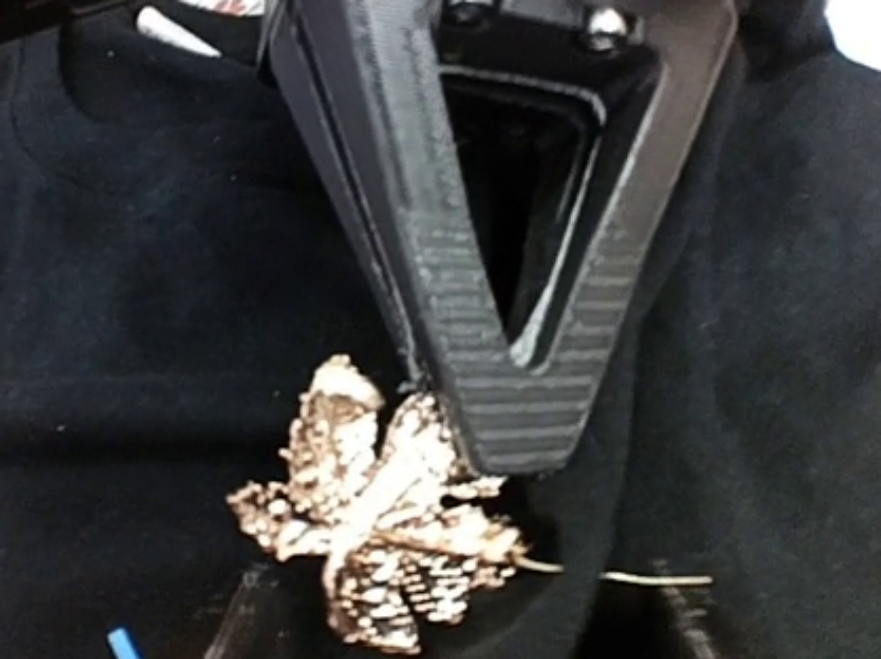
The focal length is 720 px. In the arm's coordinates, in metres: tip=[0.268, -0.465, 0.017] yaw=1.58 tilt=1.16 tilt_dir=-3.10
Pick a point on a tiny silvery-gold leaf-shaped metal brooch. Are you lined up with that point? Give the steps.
Tiny silvery-gold leaf-shaped metal brooch: pixel (406, 556)
Where the gripper would land if lowered vertically: (461, 599)
Gap right in the image ≈ -0.007 m
Gap up in the image ≈ 0.004 m
Image right, in the arm's axes = (cos(yaw), sin(yaw)) = (cos(1.58), sin(1.58)) = (-0.009, 1.000)
Image up, in the arm's axes = (-sin(yaw), cos(yaw)) = (-1.000, -0.009)
Move = gap right · image right + gap up · image up = -0.007 · (-0.009, 1.000) + 0.004 · (-1.000, -0.009) = (-0.004, -0.007) m
Goal = tip + move = (0.268, -0.465) + (-0.004, -0.007) = (0.264, -0.472) m
Distance to move = √((-0.004)² + (-0.007)²) = 0.008 m
Lined up (within 0.02 m)? 0.008 < 0.02, so yes
